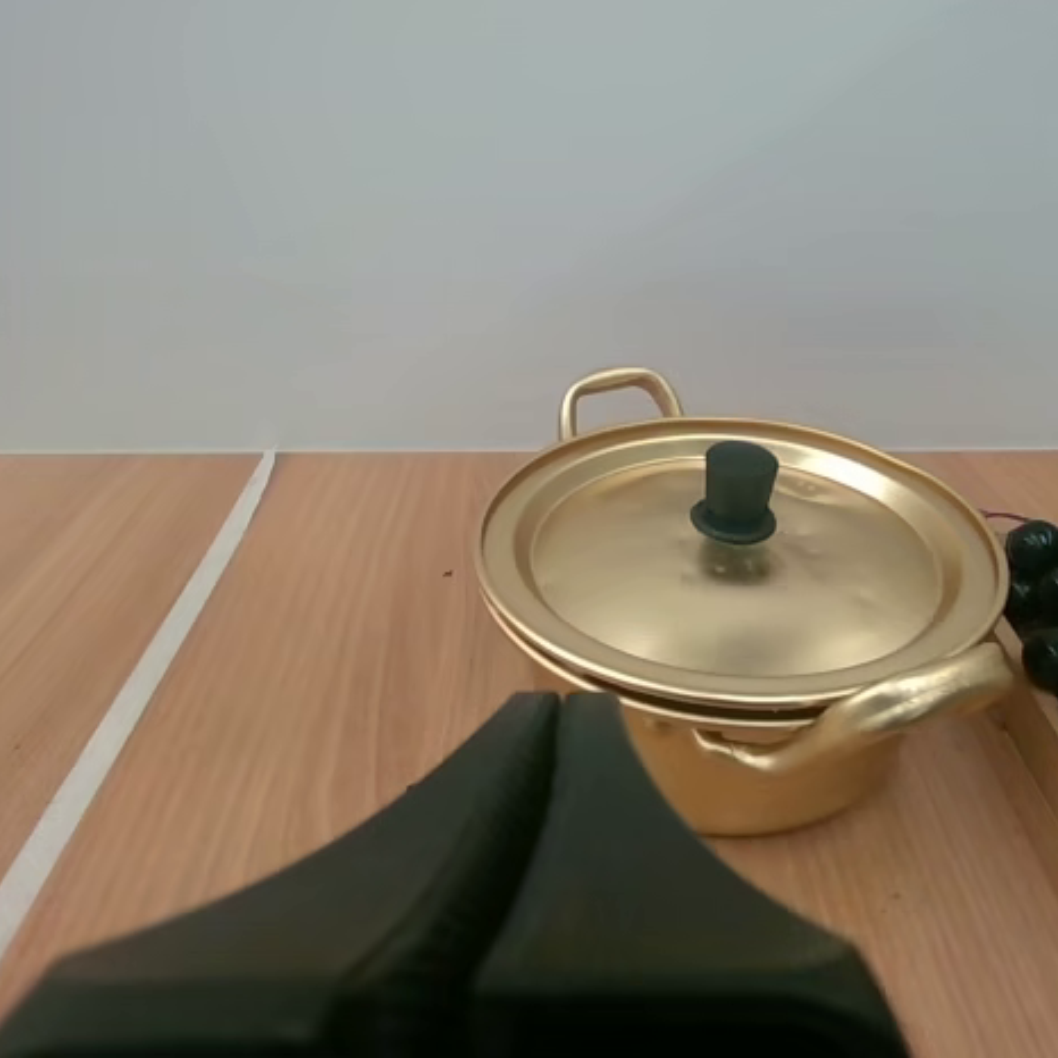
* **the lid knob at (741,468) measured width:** 0.021 m.
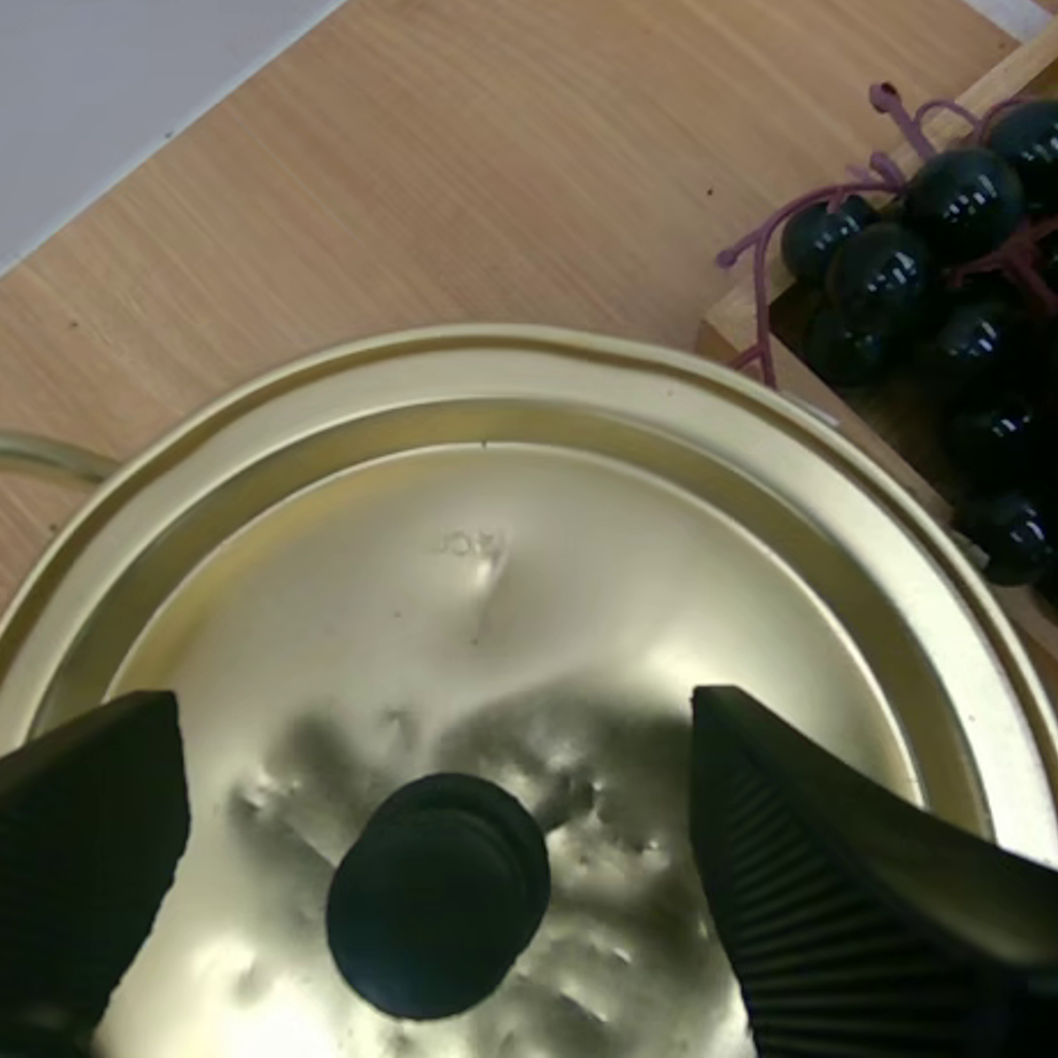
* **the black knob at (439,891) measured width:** 0.023 m.
